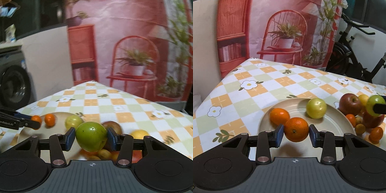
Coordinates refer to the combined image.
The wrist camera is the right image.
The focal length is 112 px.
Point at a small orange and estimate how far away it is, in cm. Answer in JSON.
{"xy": [279, 116], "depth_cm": 20.7}
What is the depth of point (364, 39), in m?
1.158
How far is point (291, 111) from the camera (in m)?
0.255
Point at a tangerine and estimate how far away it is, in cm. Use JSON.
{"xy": [296, 129], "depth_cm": 14.2}
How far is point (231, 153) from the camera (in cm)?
6.0
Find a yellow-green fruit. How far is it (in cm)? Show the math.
Position in the image: (316, 108)
Opposite edges: (305, 108), (327, 108)
Span in pixels = 327 - 305 = 22 px
Real span ~ 4.7 cm
Depth = focal length * real span / span in pixels = 112 * 4.7 / 22 = 23.9 cm
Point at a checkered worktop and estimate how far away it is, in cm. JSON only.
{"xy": [271, 88], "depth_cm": 32.9}
